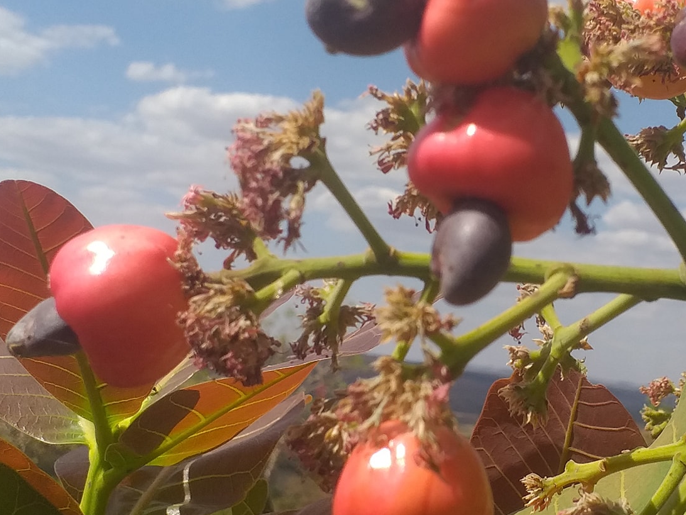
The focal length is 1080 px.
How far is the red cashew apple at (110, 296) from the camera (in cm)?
18.6
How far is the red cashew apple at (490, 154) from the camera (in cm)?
16.8
